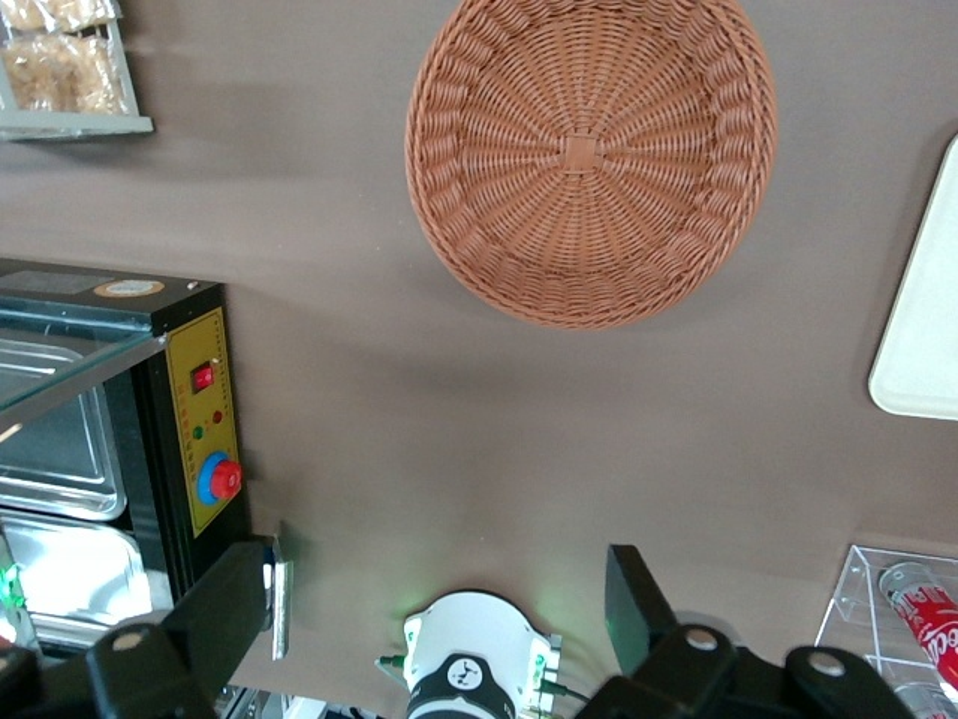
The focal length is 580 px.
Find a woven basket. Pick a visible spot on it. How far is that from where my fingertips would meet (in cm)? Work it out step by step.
Where the fingertips would meet: pixel (439, 553), depth ≈ 16.3 cm
Woven basket: pixel (590, 141), depth ≈ 49.6 cm
Ahead = object depth - fingertip depth = 49.6 - 16.3 = 33.3 cm
Right of the fingertips ≈ 10.4 cm
Down from the fingertips ≈ -24.6 cm
Distance = √(ahead² + right² + down²) = √(33.3² + 10.4² + (-24.6)²) = 42.7 cm
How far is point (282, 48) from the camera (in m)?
0.52
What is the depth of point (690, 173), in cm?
49.5
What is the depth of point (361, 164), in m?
0.55
